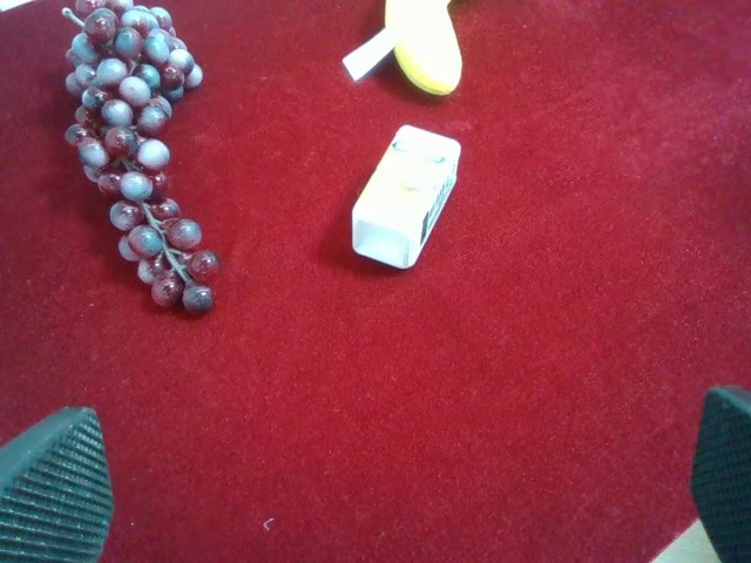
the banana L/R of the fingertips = right
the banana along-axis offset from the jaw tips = 43.8 cm
